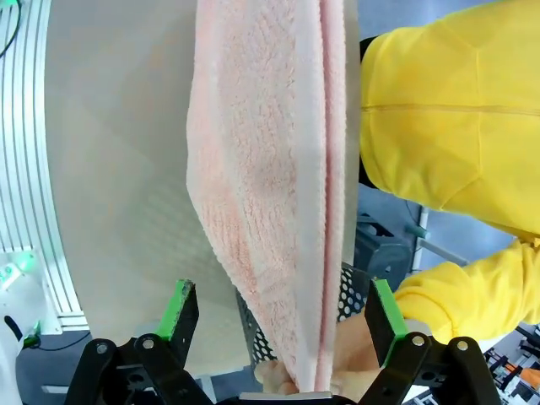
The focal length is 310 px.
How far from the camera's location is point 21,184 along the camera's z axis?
51.9cm

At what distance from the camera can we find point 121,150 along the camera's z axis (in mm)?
463

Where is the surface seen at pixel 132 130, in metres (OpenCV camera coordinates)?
(-0.230, -0.129, 0.461)

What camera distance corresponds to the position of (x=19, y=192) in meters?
0.522

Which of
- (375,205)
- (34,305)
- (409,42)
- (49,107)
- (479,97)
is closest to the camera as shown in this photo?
(479,97)

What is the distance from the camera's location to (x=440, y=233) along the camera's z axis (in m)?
2.033

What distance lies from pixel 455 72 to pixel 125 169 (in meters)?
0.558

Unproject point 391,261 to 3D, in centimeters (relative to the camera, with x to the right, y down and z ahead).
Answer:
(58.0, 25.9, 137.6)

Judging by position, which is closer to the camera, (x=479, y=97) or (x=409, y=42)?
(x=479, y=97)

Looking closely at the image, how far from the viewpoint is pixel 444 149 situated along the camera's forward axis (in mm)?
436

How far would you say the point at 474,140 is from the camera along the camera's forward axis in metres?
0.378

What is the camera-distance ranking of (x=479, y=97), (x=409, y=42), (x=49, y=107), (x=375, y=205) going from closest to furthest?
(x=479, y=97)
(x=49, y=107)
(x=409, y=42)
(x=375, y=205)

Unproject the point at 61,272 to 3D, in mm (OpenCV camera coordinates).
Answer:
(-504, 155, 599)

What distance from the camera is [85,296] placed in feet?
1.640

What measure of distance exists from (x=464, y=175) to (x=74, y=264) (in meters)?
0.696

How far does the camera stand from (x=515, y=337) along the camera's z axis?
244.6 cm

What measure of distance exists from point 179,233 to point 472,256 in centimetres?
263.8

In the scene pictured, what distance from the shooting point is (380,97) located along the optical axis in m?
0.559

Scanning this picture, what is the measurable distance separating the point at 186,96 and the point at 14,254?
562 mm

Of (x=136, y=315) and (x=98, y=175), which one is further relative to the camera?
(x=136, y=315)

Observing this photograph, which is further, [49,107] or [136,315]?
[136,315]

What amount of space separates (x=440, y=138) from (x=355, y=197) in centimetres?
23.4

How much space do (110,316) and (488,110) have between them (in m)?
0.748
